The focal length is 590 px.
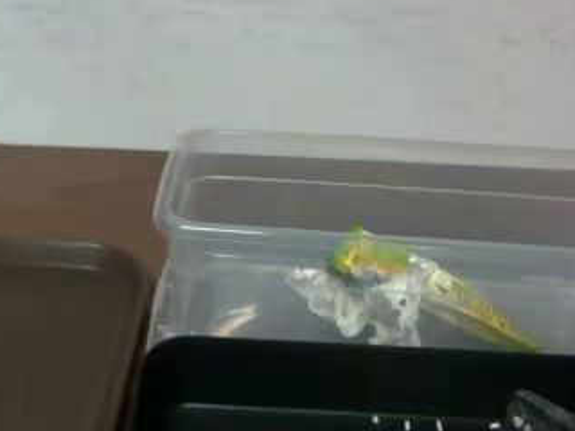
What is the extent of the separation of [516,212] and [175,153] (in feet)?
0.778

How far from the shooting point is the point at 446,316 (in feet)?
1.155

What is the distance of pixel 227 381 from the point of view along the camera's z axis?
30.8cm

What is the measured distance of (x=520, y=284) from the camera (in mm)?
425

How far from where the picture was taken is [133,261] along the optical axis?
1.321 ft

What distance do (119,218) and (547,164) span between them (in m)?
0.318

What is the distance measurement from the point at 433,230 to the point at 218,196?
15.4cm

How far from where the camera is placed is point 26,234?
0.439m

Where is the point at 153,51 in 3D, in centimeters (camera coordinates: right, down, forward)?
(-13.1, -16.0, 56.1)

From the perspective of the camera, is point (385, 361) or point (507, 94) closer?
point (385, 361)

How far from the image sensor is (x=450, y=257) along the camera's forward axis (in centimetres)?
38.3

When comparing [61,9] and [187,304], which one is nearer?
[187,304]

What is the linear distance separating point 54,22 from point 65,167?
139 mm

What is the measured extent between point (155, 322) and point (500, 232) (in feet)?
0.813

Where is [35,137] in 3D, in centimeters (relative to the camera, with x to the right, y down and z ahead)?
(-26.7, -8.3, 58.7)

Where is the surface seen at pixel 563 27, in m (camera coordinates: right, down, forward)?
(0.255, -0.176, 0.595)

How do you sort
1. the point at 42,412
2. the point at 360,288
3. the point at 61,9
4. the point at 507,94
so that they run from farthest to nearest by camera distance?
the point at 507,94, the point at 61,9, the point at 360,288, the point at 42,412

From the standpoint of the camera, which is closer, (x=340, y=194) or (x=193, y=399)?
(x=193, y=399)

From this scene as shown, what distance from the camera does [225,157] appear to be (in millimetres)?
387

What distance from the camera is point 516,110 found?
24.86 inches

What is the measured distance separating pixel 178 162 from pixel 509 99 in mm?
408

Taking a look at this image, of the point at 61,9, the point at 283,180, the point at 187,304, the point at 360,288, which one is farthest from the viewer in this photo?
the point at 61,9

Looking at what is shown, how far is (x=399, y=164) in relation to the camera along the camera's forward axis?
40.5cm
